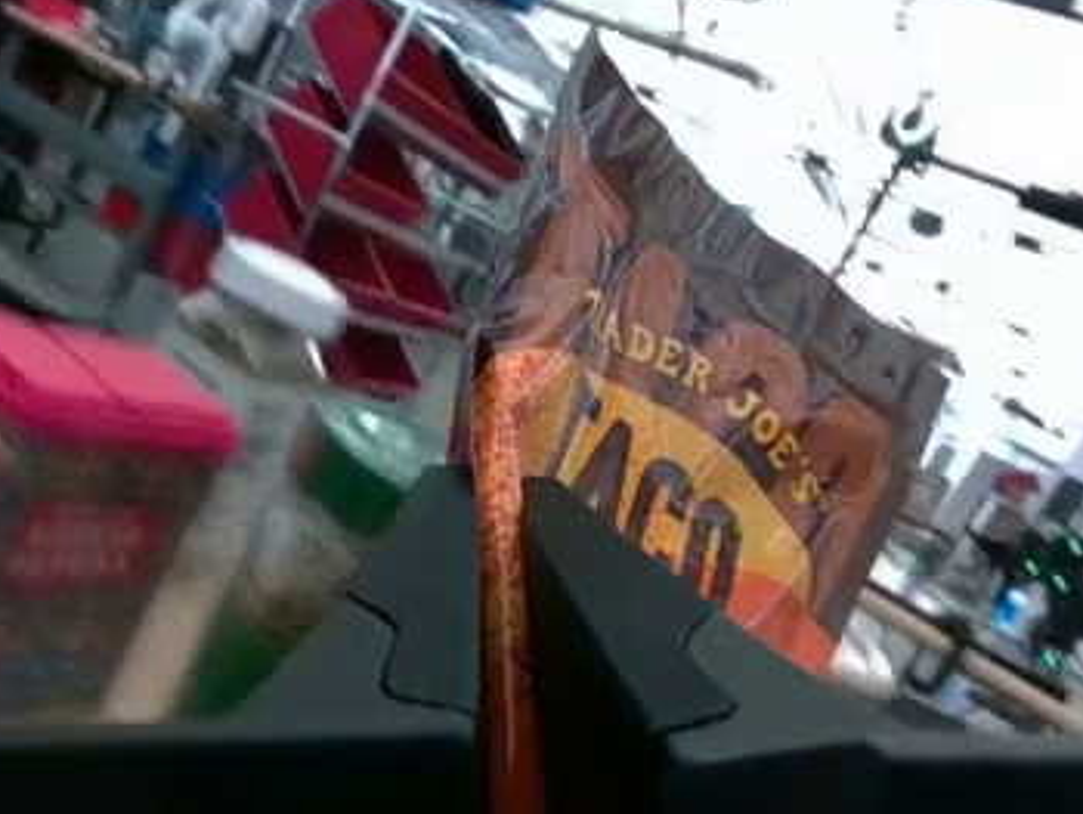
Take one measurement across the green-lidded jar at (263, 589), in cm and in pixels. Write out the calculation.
Actual span ≈ 6.2 cm
Endpoints: (179, 704), (392, 415)
Span in pixels = sqrt((392 - 179)^2 + (704 - 415)^2) = 359 px
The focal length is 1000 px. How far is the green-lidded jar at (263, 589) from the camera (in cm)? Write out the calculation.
Depth = focal length * actual span / span in pixels = 1000 * 6.2 / 359 = 17.3 cm
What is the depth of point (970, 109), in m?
4.25
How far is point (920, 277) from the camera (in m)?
4.22
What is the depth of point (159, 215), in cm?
349.5
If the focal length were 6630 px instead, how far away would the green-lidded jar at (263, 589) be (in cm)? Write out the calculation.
Depth = focal length * actual span / span in pixels = 6630 * 6.2 / 359 = 114.5 cm
